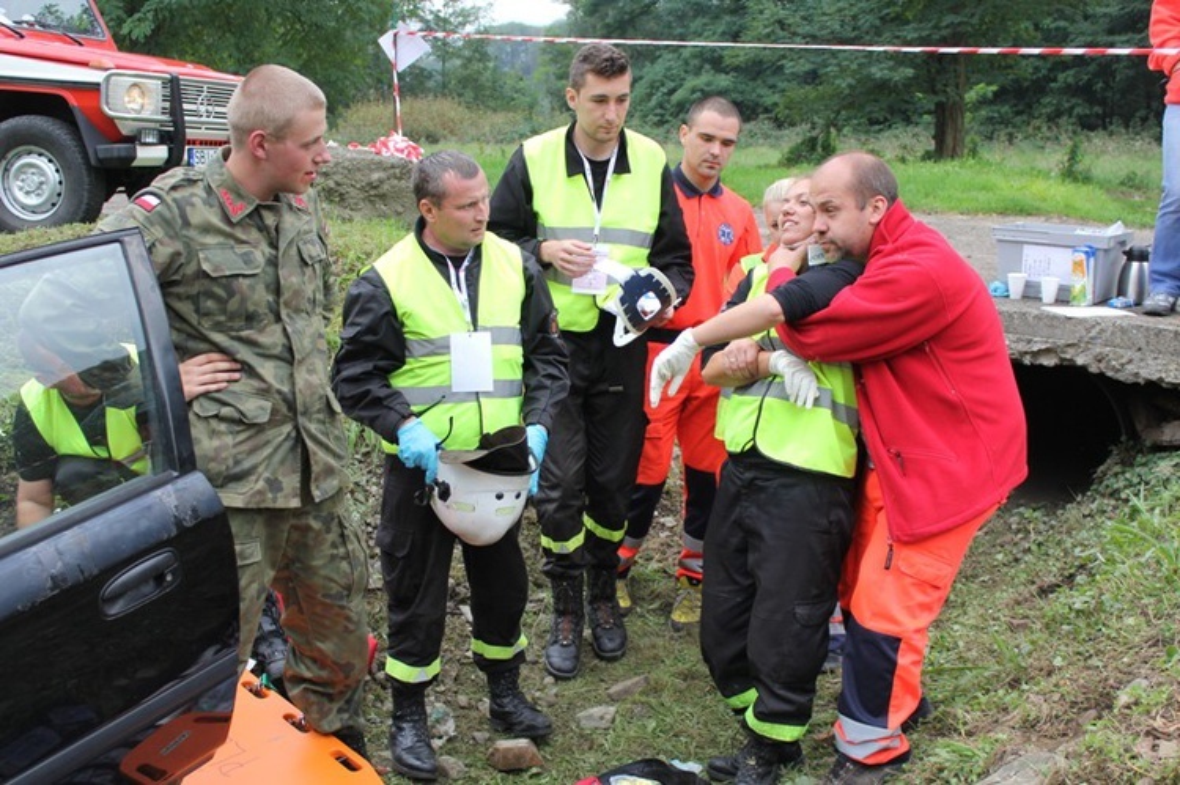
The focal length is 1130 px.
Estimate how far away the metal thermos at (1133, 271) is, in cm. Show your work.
Edge pixels: (1135, 244), (1131, 306)
Physical span across the view ≈ 29.3 cm
Apparent span = sqrt((1135 - 1131)^2 + (306 - 244)^2) = 62 px
Depth = focal length * physical span / apparent span = 1130 * 29.3 / 62 = 534.0 cm
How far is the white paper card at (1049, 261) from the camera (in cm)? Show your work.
Edge pixels: (1021, 263), (1071, 263)
Physical span across the view ≈ 24.5 cm
Apparent span = 1071 - 1021 = 50 px
Depth = focal length * physical span / apparent span = 1130 * 24.5 / 50 = 553.7 cm
